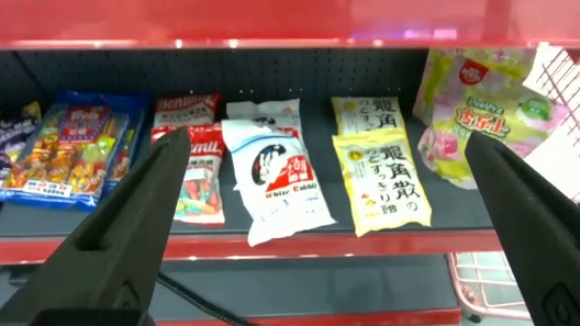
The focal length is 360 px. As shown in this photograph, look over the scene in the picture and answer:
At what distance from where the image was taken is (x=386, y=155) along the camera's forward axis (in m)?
0.601

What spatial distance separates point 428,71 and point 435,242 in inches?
11.00

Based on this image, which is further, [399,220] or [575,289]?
[399,220]

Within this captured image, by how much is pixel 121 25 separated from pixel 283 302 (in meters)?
0.729

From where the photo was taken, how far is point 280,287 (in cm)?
85.0

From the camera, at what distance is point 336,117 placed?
66.4cm

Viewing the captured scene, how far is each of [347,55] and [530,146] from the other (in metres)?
0.316

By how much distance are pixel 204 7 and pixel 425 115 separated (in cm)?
53.0

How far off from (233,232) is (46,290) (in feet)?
1.594

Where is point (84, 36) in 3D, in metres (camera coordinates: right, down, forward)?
(-0.133, -0.081, 0.235)

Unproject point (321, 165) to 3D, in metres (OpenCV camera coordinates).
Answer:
(0.052, 0.004, 0.616)

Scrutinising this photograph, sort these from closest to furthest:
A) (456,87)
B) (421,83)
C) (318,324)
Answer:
(456,87), (421,83), (318,324)

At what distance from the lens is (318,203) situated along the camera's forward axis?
547 mm

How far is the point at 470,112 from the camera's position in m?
0.513

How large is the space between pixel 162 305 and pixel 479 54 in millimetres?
828

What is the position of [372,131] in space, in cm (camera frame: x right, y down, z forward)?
(14.5, -5.6, 63.5)

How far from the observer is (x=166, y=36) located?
0.237m

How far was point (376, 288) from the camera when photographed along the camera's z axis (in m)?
0.843

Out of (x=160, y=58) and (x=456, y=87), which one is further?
(x=160, y=58)

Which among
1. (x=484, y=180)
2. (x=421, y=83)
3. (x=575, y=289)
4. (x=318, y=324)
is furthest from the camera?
(x=318, y=324)

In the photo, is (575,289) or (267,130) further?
(267,130)

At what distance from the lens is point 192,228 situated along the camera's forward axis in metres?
0.549

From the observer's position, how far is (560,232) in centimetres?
8.0
